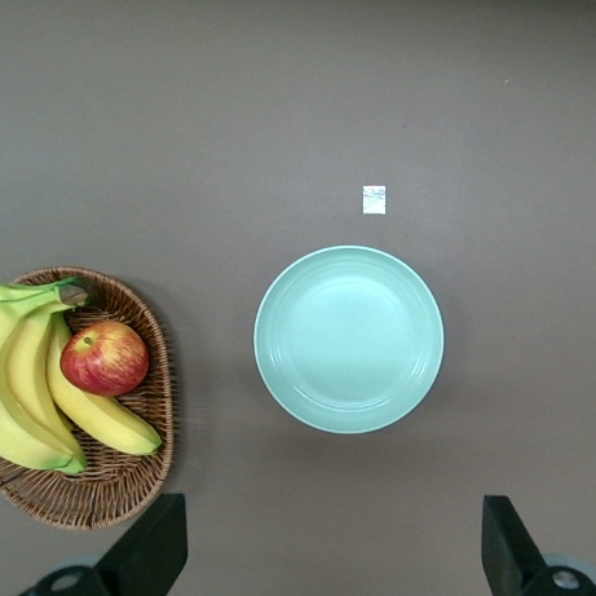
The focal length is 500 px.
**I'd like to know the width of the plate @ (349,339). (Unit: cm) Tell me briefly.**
My estimate is 19.9cm.

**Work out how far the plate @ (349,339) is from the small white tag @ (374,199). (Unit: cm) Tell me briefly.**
~15.2cm

